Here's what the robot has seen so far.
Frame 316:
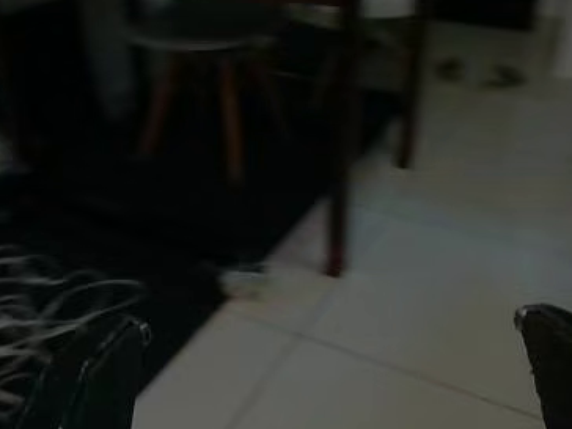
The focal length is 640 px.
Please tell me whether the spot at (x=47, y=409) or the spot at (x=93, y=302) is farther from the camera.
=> spot at (x=93, y=302)
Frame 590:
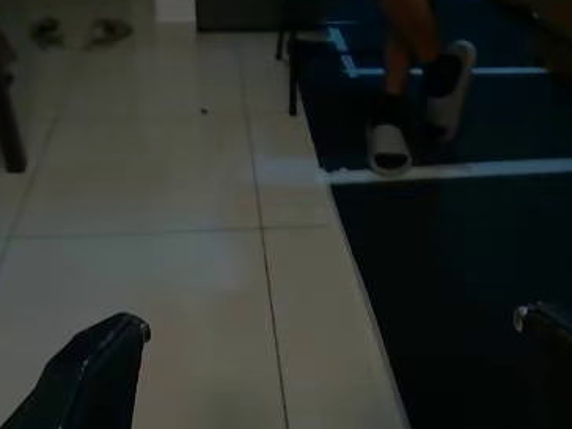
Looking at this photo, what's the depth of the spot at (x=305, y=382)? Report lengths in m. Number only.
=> 1.001
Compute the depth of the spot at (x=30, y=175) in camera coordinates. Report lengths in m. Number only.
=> 1.420
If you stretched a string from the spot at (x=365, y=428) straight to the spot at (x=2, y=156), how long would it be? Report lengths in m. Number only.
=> 1.042
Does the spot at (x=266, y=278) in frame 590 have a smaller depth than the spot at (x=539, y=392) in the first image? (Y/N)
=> N
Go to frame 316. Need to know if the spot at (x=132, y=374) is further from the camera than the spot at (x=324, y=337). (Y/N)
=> N
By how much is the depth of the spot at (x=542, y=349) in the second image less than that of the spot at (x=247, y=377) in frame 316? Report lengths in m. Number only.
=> 1.040
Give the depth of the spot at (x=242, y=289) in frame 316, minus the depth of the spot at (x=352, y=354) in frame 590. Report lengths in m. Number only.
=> 0.256
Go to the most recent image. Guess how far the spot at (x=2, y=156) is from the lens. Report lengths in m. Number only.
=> 1.475
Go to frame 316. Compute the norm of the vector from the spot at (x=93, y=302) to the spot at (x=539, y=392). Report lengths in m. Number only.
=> 1.274
